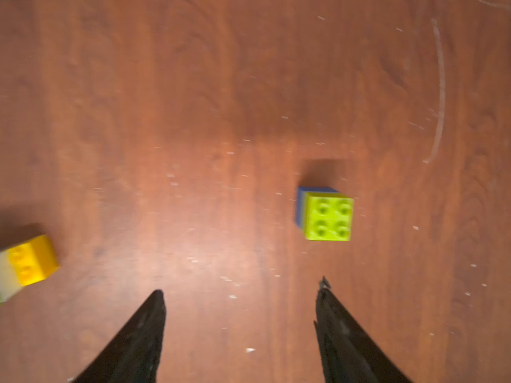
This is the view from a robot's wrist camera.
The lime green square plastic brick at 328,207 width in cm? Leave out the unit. 3.5
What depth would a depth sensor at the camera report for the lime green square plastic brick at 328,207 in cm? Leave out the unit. 17.0
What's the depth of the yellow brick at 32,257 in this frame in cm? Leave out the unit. 18.6
